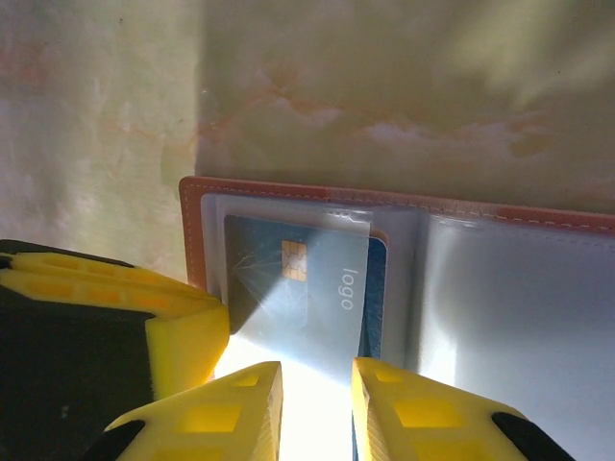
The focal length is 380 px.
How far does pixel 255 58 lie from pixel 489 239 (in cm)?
8.3

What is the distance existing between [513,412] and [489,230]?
3.8 centimetres

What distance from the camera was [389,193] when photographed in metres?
0.100

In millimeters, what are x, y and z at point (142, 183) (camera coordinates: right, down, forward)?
(-67, -19, 149)

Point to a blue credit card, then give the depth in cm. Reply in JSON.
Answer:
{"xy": [307, 279], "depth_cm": 10.5}

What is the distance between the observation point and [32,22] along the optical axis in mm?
160

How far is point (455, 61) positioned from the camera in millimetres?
86

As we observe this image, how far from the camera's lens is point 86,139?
16.0cm

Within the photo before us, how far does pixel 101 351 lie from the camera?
85mm

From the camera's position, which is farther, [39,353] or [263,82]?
[263,82]

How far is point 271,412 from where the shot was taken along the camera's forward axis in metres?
0.075

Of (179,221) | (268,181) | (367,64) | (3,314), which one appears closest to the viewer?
(3,314)

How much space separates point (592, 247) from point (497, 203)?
2.1cm

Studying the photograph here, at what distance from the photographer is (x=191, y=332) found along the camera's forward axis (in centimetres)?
10.4

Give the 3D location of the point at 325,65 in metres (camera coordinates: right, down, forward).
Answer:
(0.004, -0.045, 0.101)

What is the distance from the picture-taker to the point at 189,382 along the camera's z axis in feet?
0.338

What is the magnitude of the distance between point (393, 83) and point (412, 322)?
0.202 feet

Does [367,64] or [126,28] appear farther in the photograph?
[126,28]
